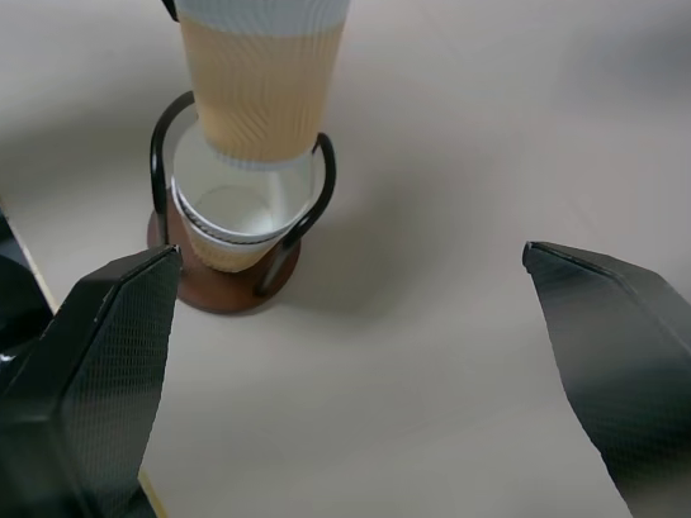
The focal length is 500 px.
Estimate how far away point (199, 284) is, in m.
0.338
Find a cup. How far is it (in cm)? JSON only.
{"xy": [260, 20], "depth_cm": 16.2}
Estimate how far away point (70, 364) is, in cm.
6.0
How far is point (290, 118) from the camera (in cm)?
20.3
